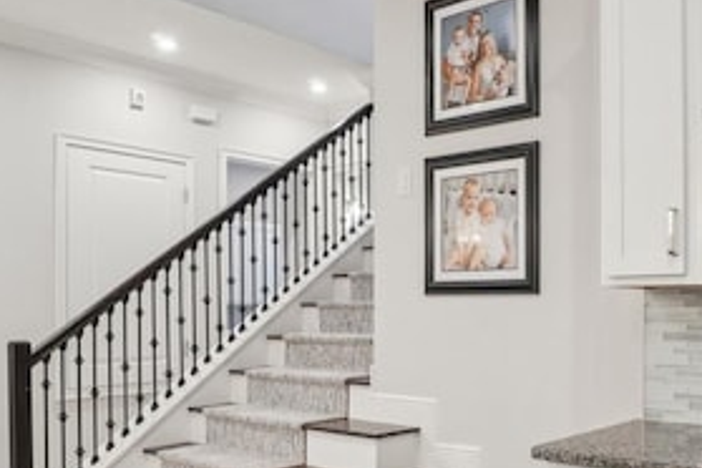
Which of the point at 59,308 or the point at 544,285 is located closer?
the point at 544,285

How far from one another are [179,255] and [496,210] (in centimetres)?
213

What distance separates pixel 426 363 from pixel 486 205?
792 mm

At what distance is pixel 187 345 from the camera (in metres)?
5.72

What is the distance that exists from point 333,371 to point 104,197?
2.20 meters

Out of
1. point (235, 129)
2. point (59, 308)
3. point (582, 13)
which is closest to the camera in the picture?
point (582, 13)

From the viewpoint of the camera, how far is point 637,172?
226cm

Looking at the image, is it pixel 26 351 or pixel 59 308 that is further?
pixel 59 308

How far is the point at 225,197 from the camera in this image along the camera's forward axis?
6.37 metres

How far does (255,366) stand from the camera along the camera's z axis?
4.91 metres

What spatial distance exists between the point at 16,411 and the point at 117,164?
7.10 ft

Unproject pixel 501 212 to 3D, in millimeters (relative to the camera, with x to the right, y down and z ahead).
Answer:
(650, -90, 3224)

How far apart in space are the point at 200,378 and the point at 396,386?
148cm

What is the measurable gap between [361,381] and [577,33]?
202 cm

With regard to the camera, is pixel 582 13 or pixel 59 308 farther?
pixel 59 308

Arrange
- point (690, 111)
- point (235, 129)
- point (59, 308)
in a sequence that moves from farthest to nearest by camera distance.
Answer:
point (235, 129) → point (59, 308) → point (690, 111)

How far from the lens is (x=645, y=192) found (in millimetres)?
2240

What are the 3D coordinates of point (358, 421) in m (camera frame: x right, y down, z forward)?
(0.05, 0.92, 3.75)

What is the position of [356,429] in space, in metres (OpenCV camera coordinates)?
(0.03, 0.91, 3.53)

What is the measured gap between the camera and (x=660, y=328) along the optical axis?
2.45 meters

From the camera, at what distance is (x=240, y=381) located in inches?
184

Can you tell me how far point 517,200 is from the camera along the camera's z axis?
3172mm

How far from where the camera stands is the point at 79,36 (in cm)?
543
